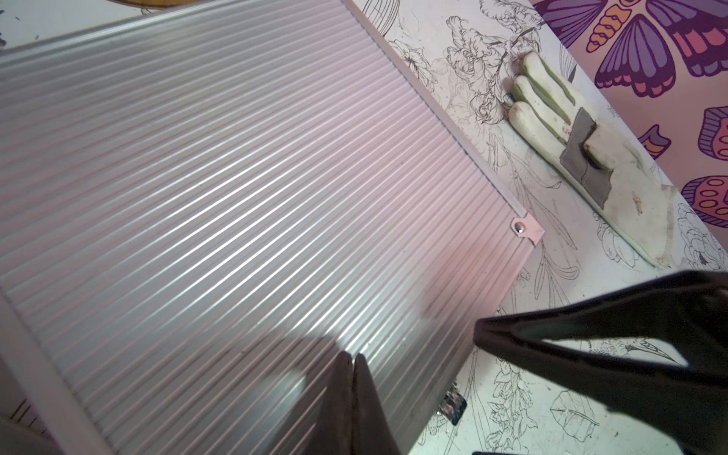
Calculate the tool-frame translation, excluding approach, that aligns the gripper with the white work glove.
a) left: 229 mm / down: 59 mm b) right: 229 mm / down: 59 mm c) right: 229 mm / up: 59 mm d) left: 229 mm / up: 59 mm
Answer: c
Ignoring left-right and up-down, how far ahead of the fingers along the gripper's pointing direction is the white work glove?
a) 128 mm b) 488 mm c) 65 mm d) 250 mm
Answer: d
